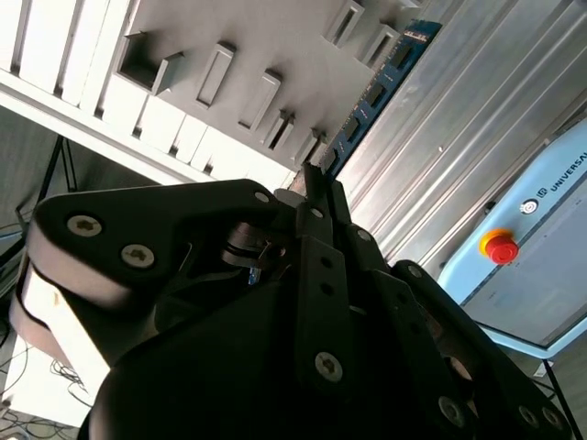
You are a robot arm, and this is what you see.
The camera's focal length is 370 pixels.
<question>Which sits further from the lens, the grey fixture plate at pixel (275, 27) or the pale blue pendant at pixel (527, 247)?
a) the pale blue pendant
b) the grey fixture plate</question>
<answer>a</answer>
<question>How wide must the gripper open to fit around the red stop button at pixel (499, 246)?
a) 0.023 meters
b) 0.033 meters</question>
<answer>b</answer>
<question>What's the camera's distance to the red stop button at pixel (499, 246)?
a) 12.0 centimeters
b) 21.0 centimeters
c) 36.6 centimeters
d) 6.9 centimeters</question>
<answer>c</answer>
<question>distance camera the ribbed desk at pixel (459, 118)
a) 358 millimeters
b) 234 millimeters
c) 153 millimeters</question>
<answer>a</answer>
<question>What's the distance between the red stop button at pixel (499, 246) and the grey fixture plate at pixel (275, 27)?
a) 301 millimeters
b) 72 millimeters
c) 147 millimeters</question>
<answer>a</answer>
